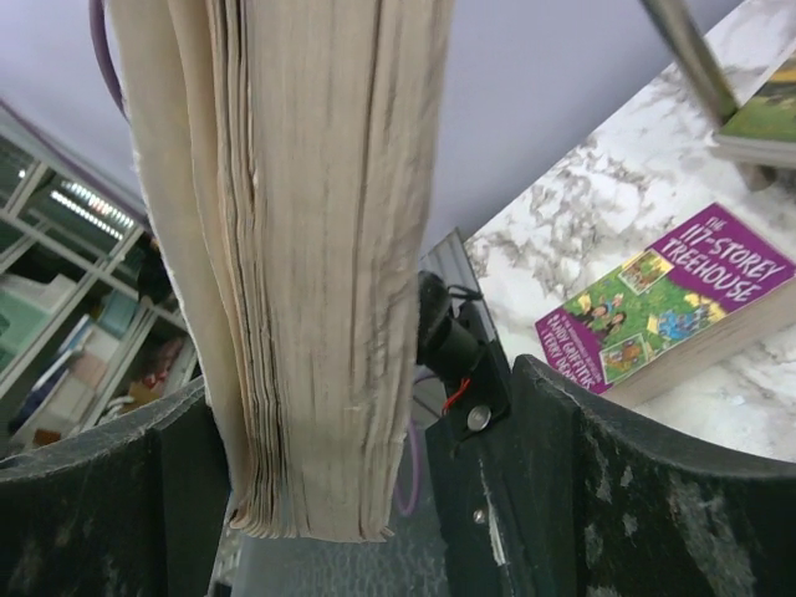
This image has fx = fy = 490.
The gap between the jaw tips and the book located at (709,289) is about 34cm.
